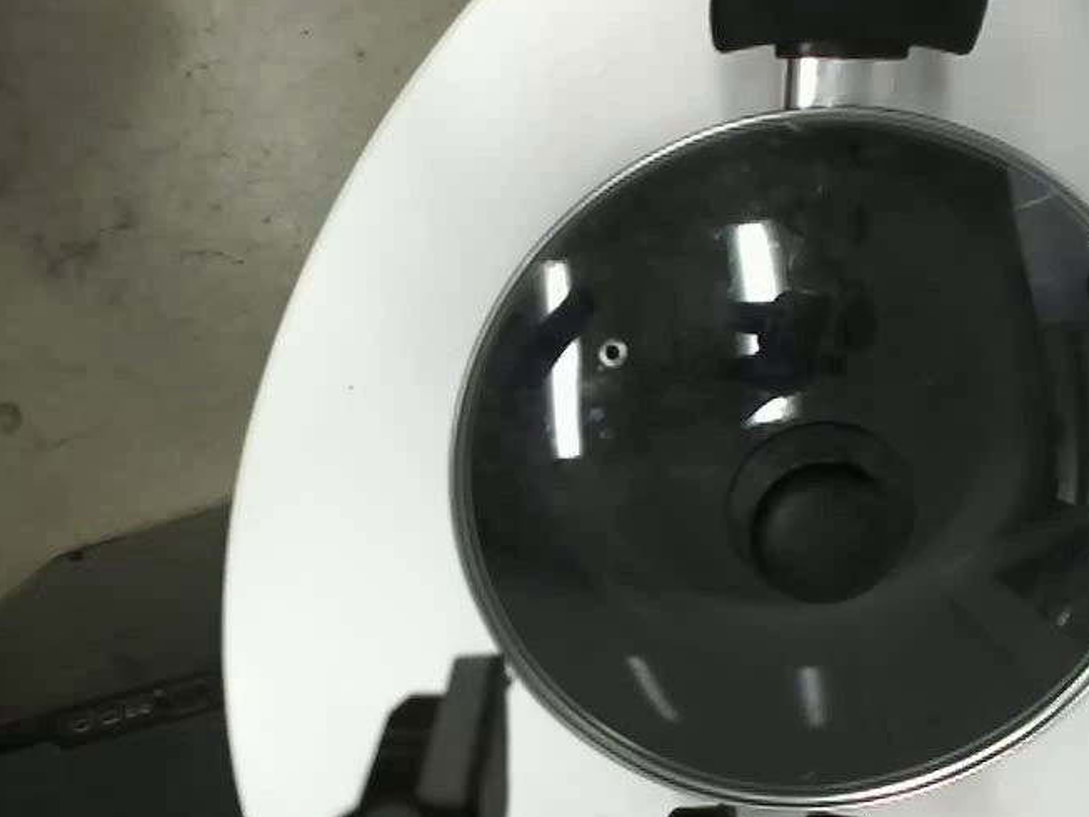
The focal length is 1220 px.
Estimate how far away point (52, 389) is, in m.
1.32
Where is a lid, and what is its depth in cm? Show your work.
Position in the image: (657, 592)
Opposite edges: (821, 107), (821, 806)
Size in the image = 806 - 107 = 699 px
True size ≈ 24.9 cm
Depth = focal length × true size / size in the image = 1220 × 24.9 / 699 = 43.5 cm
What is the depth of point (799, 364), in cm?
41.5
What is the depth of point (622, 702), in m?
0.46
